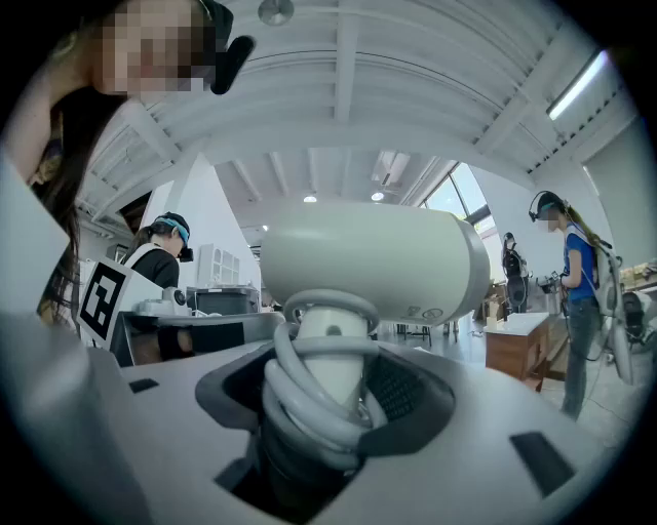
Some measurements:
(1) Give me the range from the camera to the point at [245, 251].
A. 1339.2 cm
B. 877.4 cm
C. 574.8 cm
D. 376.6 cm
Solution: D. 376.6 cm
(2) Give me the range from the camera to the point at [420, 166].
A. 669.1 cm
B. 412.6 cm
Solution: B. 412.6 cm
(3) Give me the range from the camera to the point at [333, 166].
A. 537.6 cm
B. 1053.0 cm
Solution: A. 537.6 cm
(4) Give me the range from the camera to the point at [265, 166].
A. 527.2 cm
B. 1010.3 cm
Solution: A. 527.2 cm
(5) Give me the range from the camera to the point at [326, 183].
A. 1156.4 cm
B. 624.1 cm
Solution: B. 624.1 cm
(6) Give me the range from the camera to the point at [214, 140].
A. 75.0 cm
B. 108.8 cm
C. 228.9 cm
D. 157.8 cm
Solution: B. 108.8 cm
